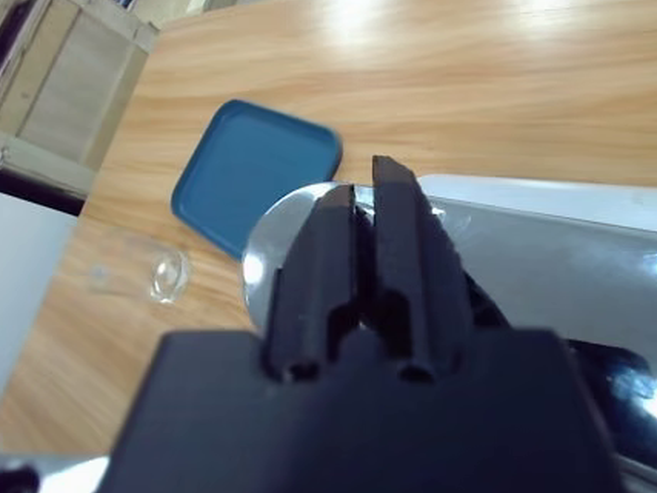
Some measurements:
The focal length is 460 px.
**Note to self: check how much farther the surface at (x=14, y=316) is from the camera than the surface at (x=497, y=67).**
412 millimetres.

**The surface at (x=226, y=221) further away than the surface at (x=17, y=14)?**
Nope.

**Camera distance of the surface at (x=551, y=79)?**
343 millimetres.

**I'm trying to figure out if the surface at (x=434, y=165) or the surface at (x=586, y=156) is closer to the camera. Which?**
The surface at (x=586, y=156).

